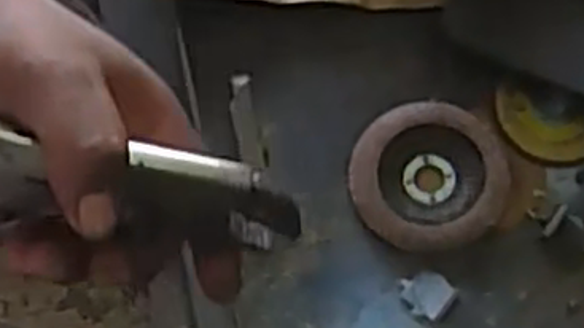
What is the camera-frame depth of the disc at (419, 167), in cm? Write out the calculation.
Edge pixels: (346, 177), (512, 177)
Physical span across the view: about 9.1 cm
Apparent span = 512 - 346 = 166 px
Focal length: about 1060 px
Depth = focal length * physical span / apparent span = 1060 * 9.1 / 166 = 58.1 cm
